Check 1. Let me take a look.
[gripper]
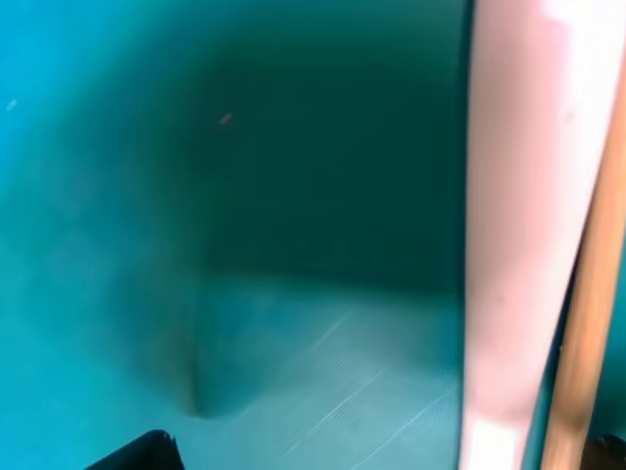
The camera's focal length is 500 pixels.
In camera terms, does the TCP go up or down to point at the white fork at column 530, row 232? up
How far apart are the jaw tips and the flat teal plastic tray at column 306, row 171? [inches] 2.2
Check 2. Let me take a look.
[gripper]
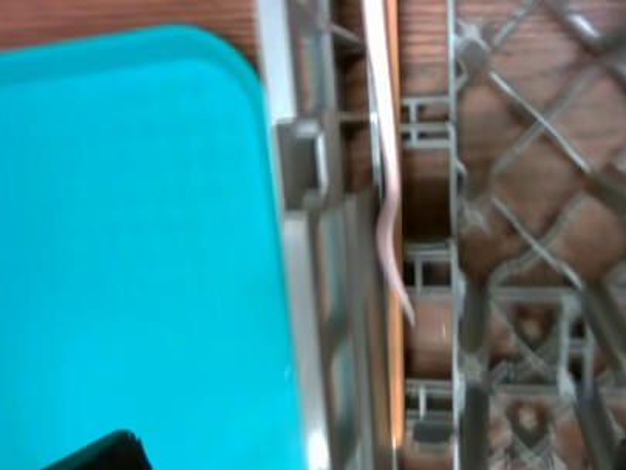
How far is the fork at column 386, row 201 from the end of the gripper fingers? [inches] 5.8
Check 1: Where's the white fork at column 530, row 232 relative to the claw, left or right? right
